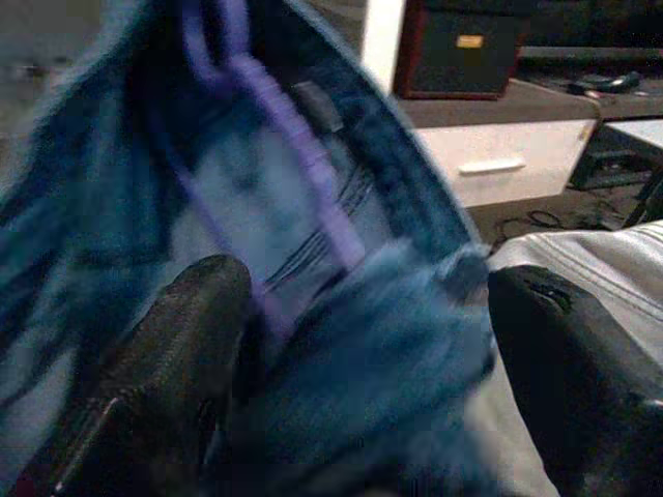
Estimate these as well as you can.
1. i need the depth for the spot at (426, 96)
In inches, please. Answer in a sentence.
The spot at (426, 96) lies at roughly 34.1 in from the camera.
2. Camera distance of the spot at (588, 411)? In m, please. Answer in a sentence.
In this image, the depth of the spot at (588, 411) is roughly 0.064 m.
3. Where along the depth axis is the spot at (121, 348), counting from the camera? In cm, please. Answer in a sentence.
The spot at (121, 348) is at a depth of 6.4 cm.
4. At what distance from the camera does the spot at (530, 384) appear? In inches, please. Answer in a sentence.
The z-distance from the camera to the spot at (530, 384) is 3.2 in.
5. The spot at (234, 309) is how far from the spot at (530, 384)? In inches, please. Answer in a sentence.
The vector from the spot at (530, 384) to the spot at (234, 309) has a length of 2.4 in.
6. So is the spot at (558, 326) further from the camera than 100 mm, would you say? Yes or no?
no
